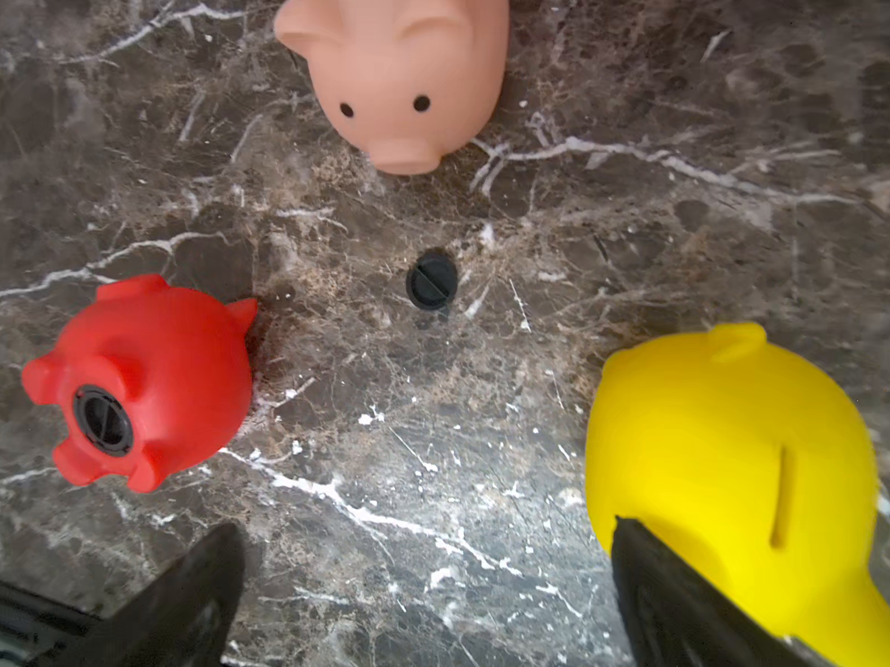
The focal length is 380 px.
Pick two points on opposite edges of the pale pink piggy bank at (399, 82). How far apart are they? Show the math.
Real size ≈ 9.1 cm
Opposite edges: (312, 82), (502, 82)
Apparent size = 502 − 312 = 190 px
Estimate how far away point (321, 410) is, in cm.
28.6
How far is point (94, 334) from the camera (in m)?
0.21
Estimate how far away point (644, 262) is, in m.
0.22
